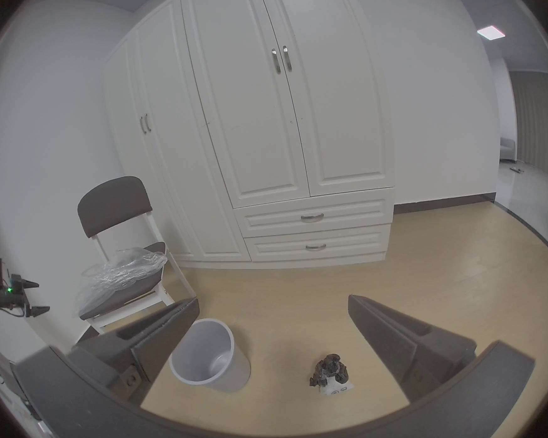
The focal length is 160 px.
What's the z-distance of point (x=324, y=81) from the camera?
Answer:
19.7 inches.
Compute the depth of point (x=298, y=130) in camera coordinates.
Answer:
24.2 inches.
Please compare point (x=312, y=208) and point (x=264, y=110) and say which is nearer to the camera.
Answer:
Point (x=264, y=110).
